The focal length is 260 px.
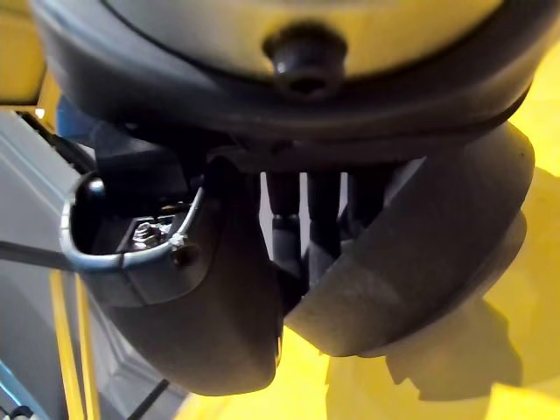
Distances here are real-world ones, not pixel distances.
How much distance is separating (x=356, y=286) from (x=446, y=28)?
7.3 centimetres

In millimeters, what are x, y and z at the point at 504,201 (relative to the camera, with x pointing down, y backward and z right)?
(-4, -91, 76)

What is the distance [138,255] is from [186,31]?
40mm

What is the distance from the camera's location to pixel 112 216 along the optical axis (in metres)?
0.061

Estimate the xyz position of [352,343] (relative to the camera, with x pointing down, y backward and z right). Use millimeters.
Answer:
(49, -99, 25)

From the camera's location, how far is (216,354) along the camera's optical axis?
2.69 inches

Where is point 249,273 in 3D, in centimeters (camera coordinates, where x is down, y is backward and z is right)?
(1.5, -6.7, -0.9)

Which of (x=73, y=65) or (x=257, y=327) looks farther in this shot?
(x=257, y=327)

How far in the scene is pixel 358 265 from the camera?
3.42 inches

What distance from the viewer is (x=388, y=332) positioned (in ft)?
0.324

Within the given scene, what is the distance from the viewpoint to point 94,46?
4.6cm

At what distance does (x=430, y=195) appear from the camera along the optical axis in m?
0.080

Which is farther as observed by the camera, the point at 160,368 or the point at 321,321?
the point at 321,321

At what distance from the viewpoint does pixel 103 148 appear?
56 mm

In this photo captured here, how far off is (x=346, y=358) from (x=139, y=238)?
0.132 meters

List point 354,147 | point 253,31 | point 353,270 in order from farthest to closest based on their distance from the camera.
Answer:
point 353,270 → point 354,147 → point 253,31

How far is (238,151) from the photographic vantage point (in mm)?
63

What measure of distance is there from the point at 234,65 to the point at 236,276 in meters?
0.044

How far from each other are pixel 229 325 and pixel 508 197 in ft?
0.331

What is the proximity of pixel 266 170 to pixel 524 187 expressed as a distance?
0.096 metres

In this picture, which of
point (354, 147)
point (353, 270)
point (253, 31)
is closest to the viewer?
point (253, 31)

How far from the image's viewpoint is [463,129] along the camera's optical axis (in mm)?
60

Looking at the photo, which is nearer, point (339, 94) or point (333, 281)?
point (339, 94)
